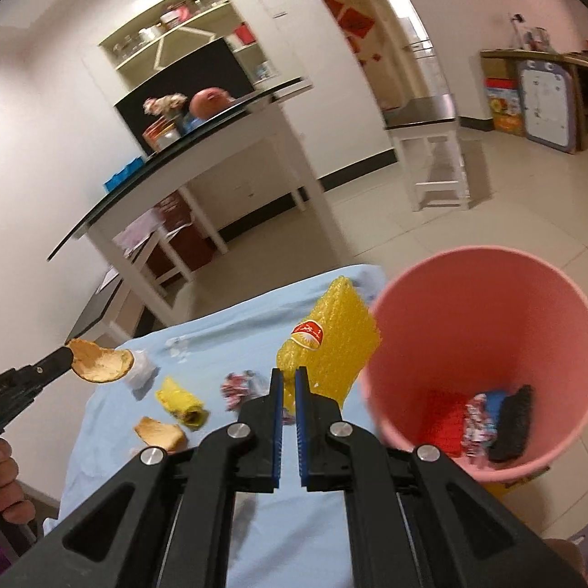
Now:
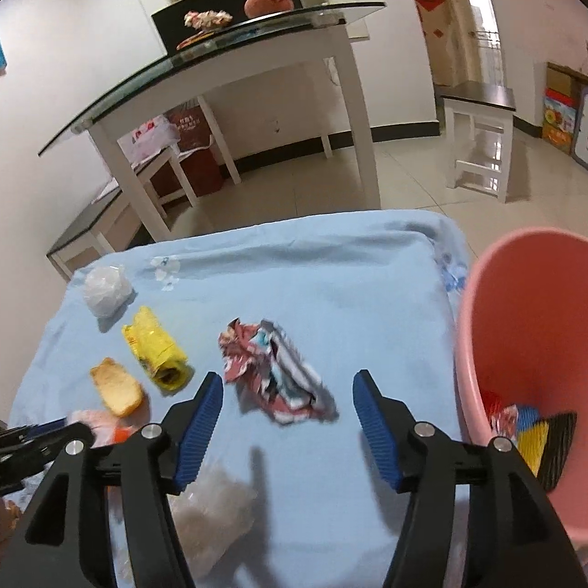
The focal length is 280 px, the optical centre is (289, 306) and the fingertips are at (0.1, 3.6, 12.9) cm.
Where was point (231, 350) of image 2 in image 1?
[229, 392]
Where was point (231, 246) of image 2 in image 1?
[222, 324]
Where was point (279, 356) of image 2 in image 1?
[257, 389]
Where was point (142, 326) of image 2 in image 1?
[169, 389]
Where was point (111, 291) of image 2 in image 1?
[140, 369]
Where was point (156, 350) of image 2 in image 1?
[183, 403]
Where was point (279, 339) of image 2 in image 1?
[257, 379]
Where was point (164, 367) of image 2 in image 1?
[188, 413]
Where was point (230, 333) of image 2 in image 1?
[228, 382]
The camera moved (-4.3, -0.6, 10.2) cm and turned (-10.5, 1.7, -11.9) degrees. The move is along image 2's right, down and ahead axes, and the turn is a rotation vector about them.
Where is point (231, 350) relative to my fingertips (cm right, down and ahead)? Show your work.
In image 1: (229, 392)
Lens distortion: too large to triangulate
Depth by eye ~ 17.2 cm
Right of the camera ~ -3.7 cm
Down from the camera ~ 2.8 cm
From the fingertips = (right, down, depth) - fingertips = (-3.7, 2.8, 17.2) - (0.1, 3.6, 12.9) = (-3.8, -0.8, 4.3) cm
Would the fingertips close on that exact spot? no
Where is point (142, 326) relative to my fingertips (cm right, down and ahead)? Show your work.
In image 1: (169, 389)
Lens distortion: too large to triangulate
Depth by eye ~ 21.6 cm
Right of the camera ~ -12.7 cm
Down from the camera ~ 1.7 cm
From the fingertips = (right, down, depth) - fingertips = (-12.7, 1.7, 21.6) - (0.1, 3.6, 12.9) = (-12.8, -1.9, 8.7) cm
Would the fingertips close on that exact spot? no
